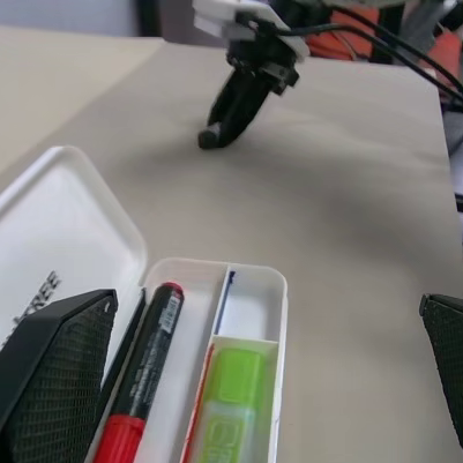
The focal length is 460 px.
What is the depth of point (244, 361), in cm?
23.4
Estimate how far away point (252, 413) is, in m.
0.22
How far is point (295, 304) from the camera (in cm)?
28.8
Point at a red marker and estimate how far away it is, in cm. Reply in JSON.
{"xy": [120, 438], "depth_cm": 20.6}
